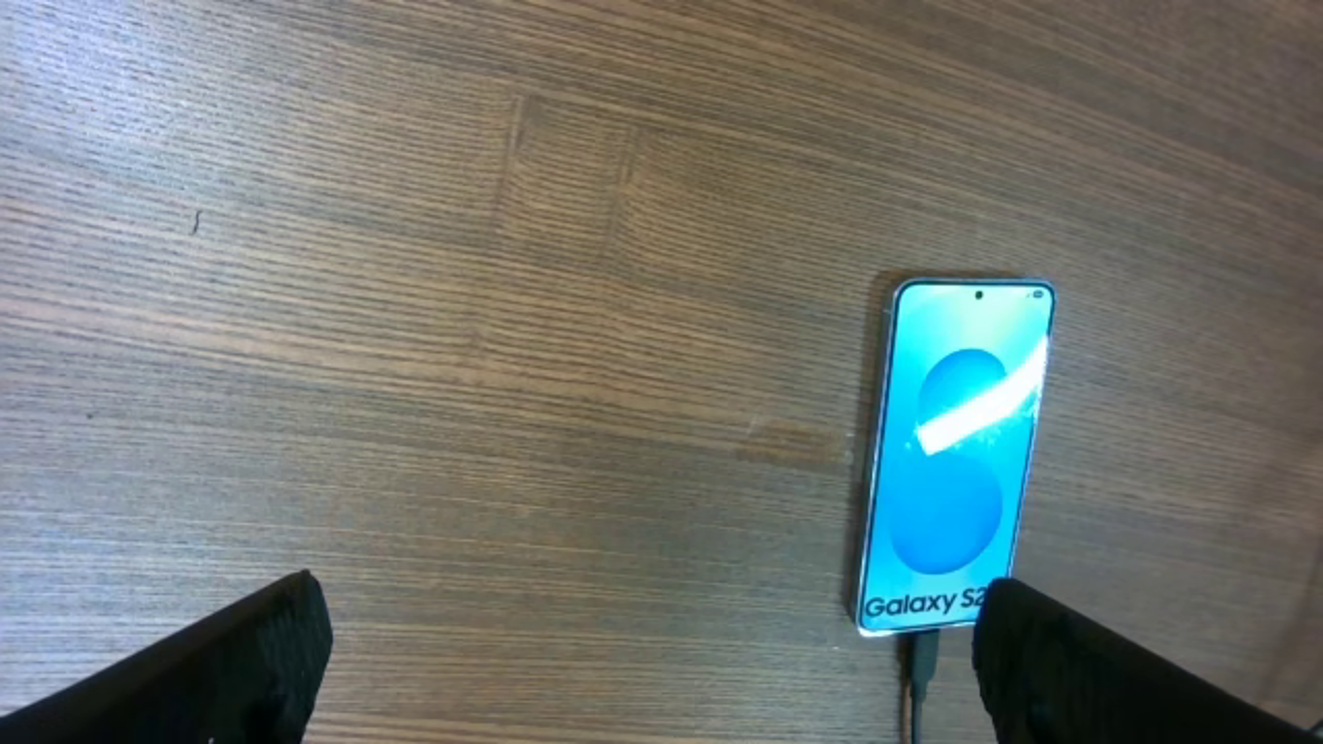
The length of the phone is what? Answer: About 0.144 m
